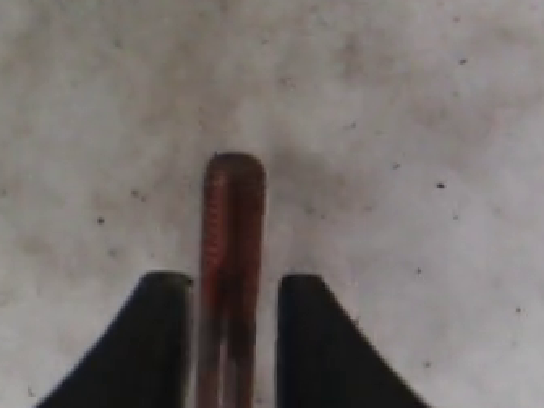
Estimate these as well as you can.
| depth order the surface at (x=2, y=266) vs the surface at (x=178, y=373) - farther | surface at (x=2, y=266) |
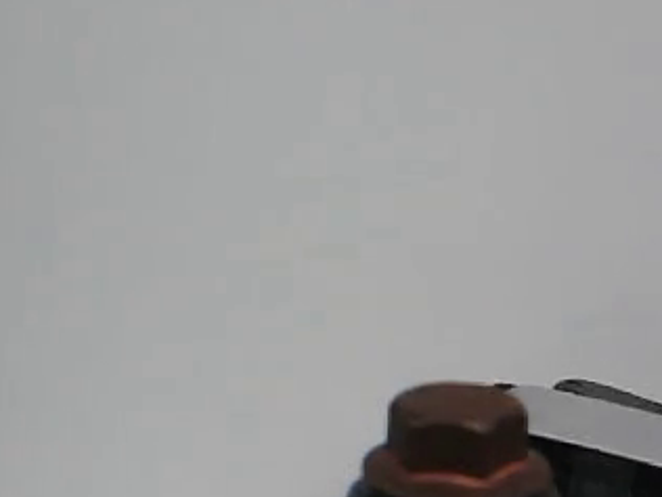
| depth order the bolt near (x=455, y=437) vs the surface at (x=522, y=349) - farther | surface at (x=522, y=349) |
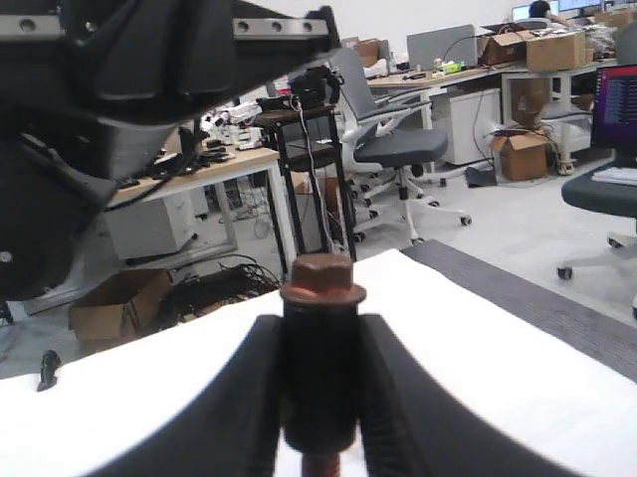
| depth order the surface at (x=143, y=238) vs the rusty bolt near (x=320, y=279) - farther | surface at (x=143, y=238) |
